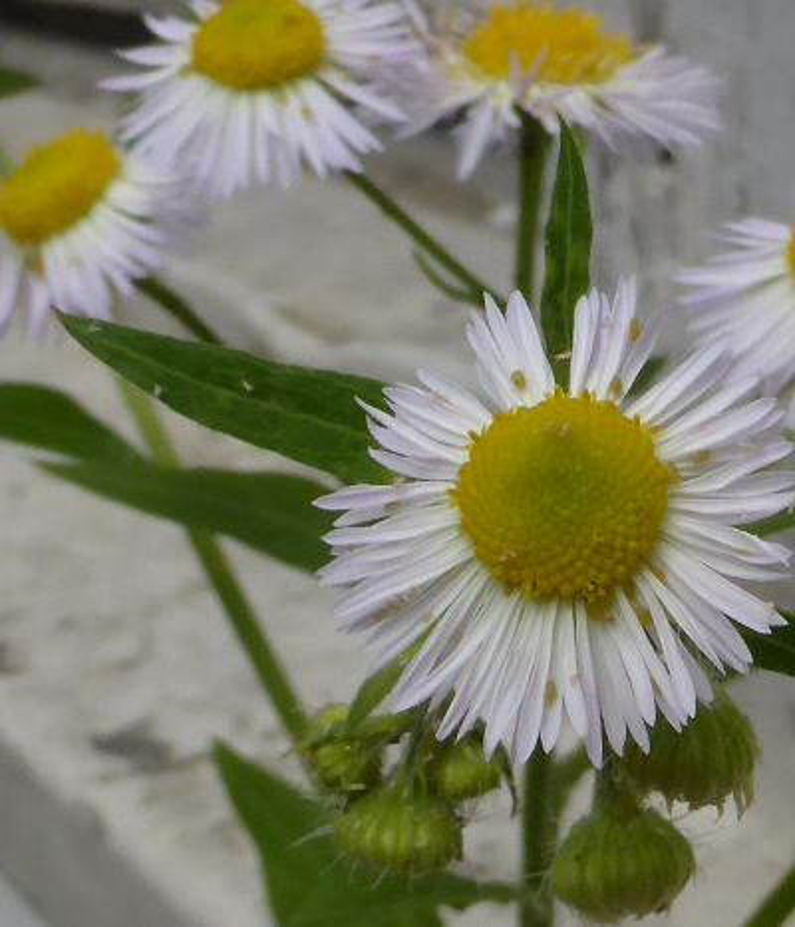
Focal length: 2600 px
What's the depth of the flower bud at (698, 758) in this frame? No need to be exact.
9 centimeters
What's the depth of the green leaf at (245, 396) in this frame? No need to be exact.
10 centimeters
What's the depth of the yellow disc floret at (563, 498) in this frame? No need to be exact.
9 centimeters
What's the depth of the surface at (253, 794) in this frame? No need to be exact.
13 centimeters
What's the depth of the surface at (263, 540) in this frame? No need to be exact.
12 centimeters
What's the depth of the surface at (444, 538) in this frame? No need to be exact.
9 centimeters
